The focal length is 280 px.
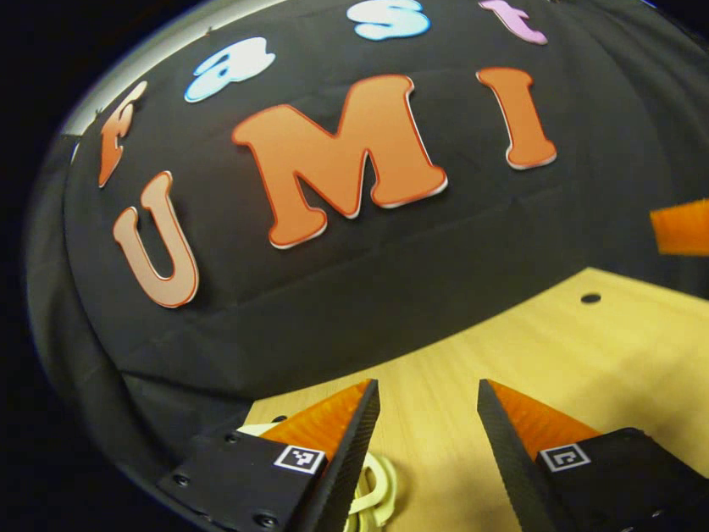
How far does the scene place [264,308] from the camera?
0.55 meters

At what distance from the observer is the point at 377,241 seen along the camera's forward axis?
20.61 inches

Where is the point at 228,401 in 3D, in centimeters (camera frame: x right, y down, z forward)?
(-39.0, 41.5, 62.5)

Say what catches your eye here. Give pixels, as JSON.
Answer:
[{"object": "wooden table", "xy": [630, 362]}]

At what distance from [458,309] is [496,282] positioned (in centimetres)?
11.9

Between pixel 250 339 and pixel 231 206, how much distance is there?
0.32m

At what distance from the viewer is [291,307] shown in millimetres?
553

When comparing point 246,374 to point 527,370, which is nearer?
point 527,370

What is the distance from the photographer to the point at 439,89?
0.45 meters

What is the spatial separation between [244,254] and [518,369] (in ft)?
2.04

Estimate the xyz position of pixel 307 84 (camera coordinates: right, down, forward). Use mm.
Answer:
(-127, -414, 434)

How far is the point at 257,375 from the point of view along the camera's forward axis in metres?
0.60

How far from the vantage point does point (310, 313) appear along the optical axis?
0.56 meters

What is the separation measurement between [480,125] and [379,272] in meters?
0.43

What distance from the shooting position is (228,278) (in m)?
0.52

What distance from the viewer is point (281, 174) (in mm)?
470
